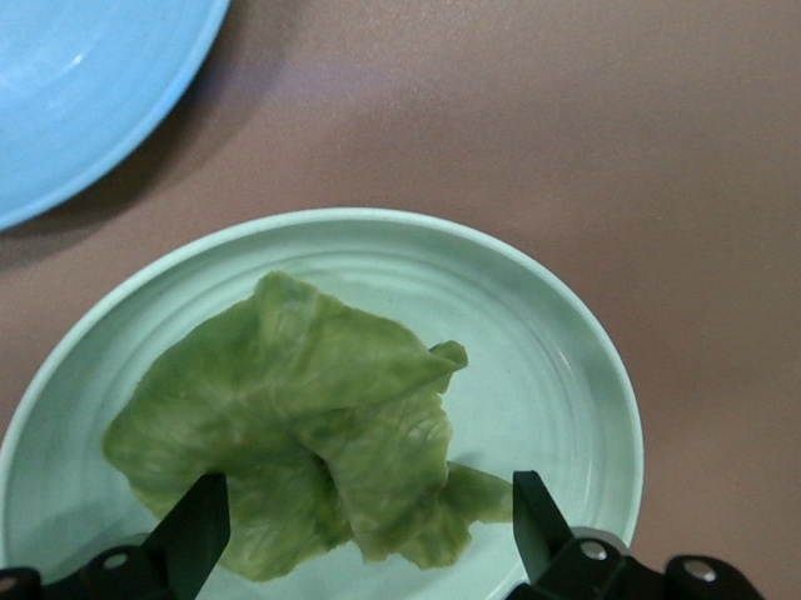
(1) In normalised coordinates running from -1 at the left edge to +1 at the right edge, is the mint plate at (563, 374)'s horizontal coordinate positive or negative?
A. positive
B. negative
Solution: A.
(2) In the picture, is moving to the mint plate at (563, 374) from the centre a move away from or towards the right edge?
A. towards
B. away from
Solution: A.
